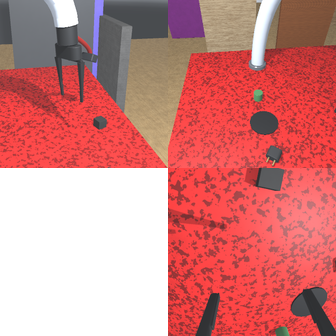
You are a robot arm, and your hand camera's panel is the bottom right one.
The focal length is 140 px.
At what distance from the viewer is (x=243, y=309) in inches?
12.04

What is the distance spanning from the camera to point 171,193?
0.188 m

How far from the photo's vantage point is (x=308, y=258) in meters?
0.264

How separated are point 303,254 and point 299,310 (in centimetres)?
15.9

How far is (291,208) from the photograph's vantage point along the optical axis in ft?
0.720

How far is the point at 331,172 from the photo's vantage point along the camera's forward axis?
195 mm

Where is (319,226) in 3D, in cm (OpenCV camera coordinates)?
(12.7, -4.7, 23.7)

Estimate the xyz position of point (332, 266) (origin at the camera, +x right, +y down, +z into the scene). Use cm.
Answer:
(18.2, 3.2, 27.9)

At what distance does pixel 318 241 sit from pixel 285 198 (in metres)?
0.106

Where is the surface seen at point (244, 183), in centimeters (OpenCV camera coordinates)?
(-1.1, -10.5, 19.7)

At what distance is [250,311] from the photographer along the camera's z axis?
1.020 feet

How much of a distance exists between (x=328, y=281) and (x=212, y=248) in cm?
27.4

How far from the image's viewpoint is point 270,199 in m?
0.211

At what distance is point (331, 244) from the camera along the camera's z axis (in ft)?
0.838

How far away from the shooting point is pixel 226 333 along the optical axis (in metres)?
0.345
